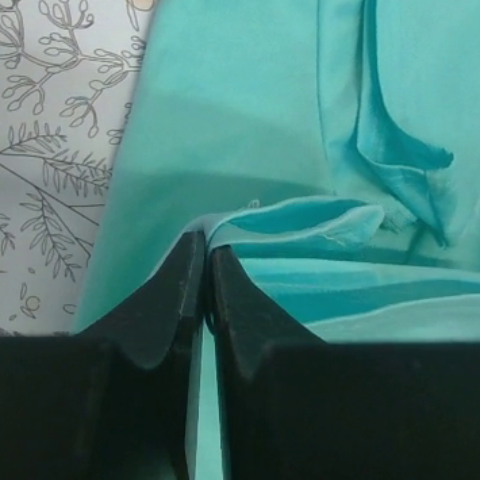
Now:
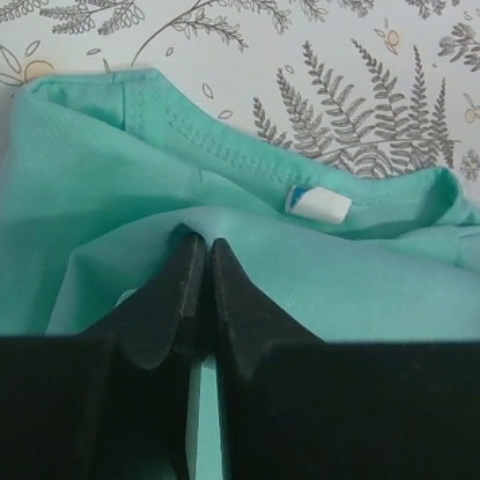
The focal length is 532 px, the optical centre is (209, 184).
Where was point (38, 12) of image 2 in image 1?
out of view
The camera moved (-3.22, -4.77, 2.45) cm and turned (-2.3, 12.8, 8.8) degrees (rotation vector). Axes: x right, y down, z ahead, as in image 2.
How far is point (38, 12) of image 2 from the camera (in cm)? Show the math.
In image 1: out of view, so can't triangulate
Depth by eye ≈ 17.9 cm
